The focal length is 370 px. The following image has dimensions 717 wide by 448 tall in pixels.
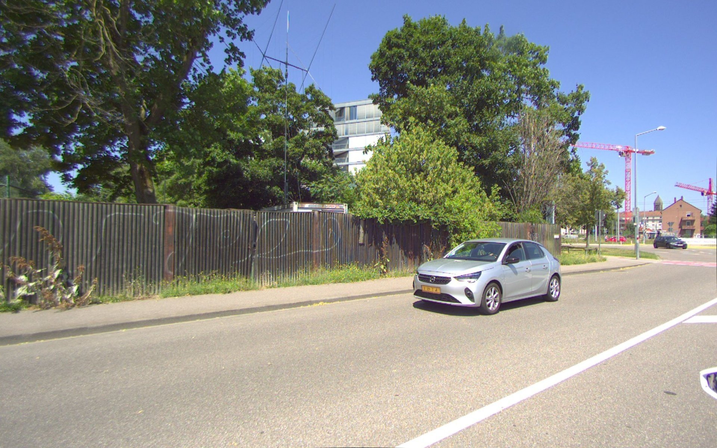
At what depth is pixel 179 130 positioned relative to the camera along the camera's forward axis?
14.1 meters

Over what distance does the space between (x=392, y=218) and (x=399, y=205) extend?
51 centimetres

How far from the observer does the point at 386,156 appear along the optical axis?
16945mm

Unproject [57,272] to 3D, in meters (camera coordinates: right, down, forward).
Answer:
(-6.13, 0.89, 7.42)

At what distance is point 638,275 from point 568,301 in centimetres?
750

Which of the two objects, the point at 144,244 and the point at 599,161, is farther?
the point at 599,161

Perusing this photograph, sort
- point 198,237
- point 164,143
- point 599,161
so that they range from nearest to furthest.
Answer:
point 198,237, point 164,143, point 599,161

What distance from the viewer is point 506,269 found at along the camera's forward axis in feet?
24.6

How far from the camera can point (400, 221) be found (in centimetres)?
1314

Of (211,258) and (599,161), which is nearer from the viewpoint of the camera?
(211,258)

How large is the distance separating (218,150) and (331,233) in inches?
754

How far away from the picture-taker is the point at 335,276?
1089 centimetres

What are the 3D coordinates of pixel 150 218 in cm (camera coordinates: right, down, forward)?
(-487, -17, 849)

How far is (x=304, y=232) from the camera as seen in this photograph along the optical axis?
10860 mm

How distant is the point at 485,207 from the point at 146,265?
47.9 feet

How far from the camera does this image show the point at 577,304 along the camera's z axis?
789 cm

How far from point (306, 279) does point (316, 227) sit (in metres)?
1.61

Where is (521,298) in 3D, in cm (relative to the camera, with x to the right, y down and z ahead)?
(373, 161, 856)

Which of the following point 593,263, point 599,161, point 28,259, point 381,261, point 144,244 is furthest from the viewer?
point 599,161

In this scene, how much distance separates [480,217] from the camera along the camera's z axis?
59.2 feet

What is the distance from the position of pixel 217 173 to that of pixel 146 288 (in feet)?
65.7

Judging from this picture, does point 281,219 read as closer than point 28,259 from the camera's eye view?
No

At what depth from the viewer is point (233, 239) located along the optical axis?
31.2ft
